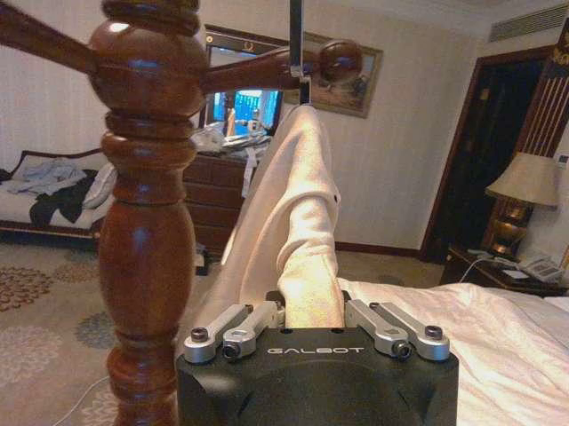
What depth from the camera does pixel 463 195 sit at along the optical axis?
3576 millimetres

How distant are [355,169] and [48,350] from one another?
2875mm

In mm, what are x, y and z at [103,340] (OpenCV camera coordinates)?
(-1009, 680, 1919)

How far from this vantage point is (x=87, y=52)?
0.764ft

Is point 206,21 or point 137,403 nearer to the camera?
point 137,403

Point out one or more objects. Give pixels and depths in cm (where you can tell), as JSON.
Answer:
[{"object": "cloth", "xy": [290, 232]}, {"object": "clothes hanger", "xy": [295, 40]}, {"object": "turned wooden coat stand", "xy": [141, 222], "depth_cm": 27.9}]

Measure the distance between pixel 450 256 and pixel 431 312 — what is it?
1221mm

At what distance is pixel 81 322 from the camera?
202.7cm

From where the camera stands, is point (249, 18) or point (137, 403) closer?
point (137, 403)

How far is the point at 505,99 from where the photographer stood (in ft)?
10.589

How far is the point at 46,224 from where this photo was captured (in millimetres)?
2514

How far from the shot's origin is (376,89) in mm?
3343

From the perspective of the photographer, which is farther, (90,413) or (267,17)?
(267,17)

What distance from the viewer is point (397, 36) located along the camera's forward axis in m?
3.221

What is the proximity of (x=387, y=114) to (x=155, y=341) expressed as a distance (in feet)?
11.473

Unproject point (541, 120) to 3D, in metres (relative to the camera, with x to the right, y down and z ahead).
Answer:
(1.896, -0.724, 2.585)

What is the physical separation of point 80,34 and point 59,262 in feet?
6.045

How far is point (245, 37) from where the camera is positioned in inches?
117.02
